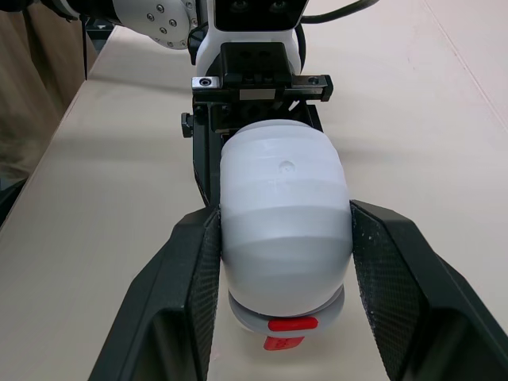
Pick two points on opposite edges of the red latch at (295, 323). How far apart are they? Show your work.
True size ≈ 1.5 cm
Endpoints: (268, 326), (317, 322)
Apparent size = √((317 - 268)² + (326 - 322)²) = 49 px
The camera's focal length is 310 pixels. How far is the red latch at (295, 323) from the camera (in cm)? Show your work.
Depth = focal length × true size / apparent size = 310 × 1.5 / 49 = 9.5 cm
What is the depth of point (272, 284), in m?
0.086
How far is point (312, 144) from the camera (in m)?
0.103
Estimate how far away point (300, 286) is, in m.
0.086
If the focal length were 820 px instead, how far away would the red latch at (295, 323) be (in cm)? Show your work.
Depth = focal length × true size / apparent size = 820 × 1.5 / 49 = 25.1 cm
